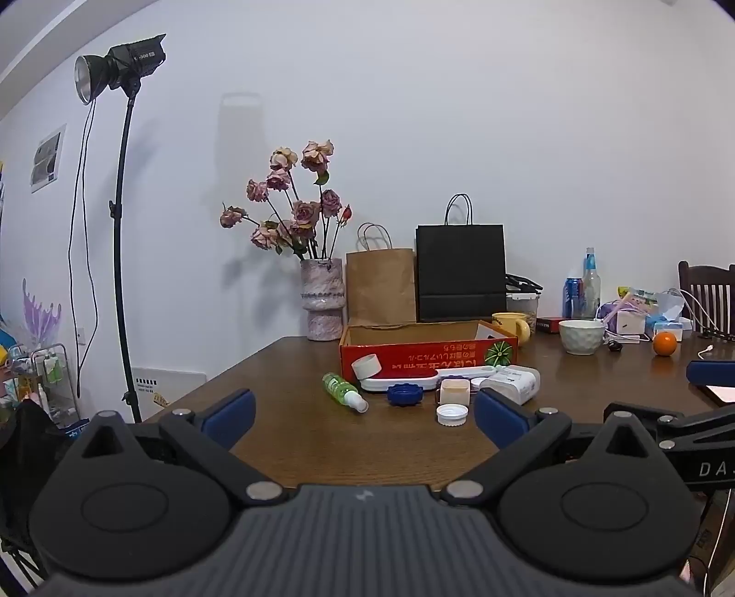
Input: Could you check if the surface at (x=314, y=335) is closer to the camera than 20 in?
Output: no
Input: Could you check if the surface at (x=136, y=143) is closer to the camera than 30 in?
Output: no
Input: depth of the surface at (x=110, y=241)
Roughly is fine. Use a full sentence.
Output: The surface at (x=110, y=241) is at a depth of 47 in.
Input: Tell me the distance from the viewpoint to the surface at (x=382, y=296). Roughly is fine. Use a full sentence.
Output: The estimated depth of the surface at (x=382, y=296) from the camera is 40 in.
